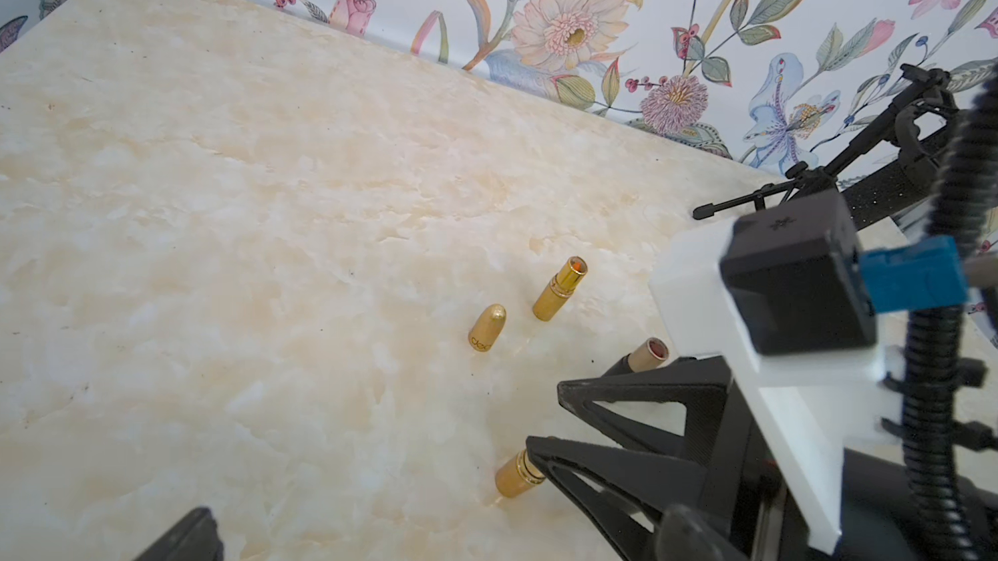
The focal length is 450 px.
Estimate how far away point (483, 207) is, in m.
0.429
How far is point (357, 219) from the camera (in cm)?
37.2
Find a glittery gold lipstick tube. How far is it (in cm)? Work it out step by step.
Location: (560, 288)
Opposite edges: (538, 319), (581, 259)
Size in pixels = √((581 − 538)² + (319 − 259)²) = 74 px
Actual size ≈ 5.8 cm
Depth = focal length × actual size / size in pixels = 450 × 5.8 / 74 = 35.3 cm
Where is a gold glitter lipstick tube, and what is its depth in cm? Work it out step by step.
Location: (489, 324)
Opposite edges: (474, 348), (502, 305)
Size in pixels = √((502 − 474)² + (348 − 305)²) = 51 px
Actual size ≈ 3.8 cm
Depth = focal length × actual size / size in pixels = 450 × 3.8 / 51 = 33.5 cm
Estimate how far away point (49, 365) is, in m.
0.245
